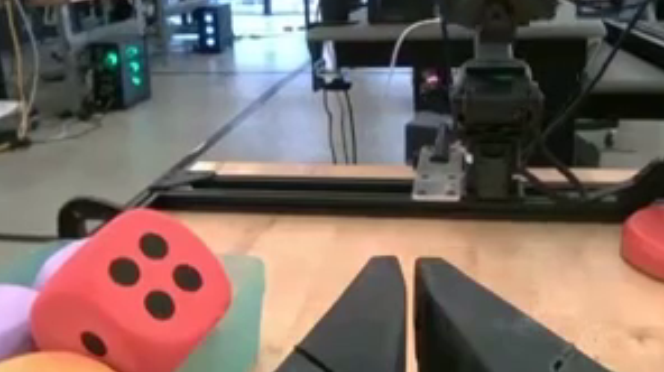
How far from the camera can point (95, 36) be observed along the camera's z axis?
15.017ft

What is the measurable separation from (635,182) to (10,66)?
4.358 meters

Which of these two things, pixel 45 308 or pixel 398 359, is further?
pixel 45 308

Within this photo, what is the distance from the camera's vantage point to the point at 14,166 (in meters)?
3.622

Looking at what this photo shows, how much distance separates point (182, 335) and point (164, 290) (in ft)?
0.085

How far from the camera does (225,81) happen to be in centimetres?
518.4

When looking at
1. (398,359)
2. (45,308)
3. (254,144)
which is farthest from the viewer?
(254,144)

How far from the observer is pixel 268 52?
5.670 m

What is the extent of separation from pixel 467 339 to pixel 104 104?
480.6 cm

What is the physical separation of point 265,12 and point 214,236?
5.088 meters

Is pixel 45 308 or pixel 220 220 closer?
pixel 45 308

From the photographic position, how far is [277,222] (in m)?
0.758

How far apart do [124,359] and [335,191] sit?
46.1 centimetres

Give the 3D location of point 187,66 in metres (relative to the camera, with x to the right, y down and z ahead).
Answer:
(-1.127, -0.937, 5.629)

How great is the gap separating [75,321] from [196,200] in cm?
42.7

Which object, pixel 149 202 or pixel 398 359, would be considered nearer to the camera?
pixel 398 359

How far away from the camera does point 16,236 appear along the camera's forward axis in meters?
2.786

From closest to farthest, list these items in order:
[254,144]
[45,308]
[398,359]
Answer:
[398,359]
[45,308]
[254,144]

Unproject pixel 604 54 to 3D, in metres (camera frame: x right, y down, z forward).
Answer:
(0.431, -0.208, 1.137)

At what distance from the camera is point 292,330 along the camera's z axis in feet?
1.810

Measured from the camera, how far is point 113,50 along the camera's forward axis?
14.962ft

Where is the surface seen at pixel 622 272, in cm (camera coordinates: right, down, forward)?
(24.5, 7.3, 61.5)

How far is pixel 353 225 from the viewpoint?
29.24 inches
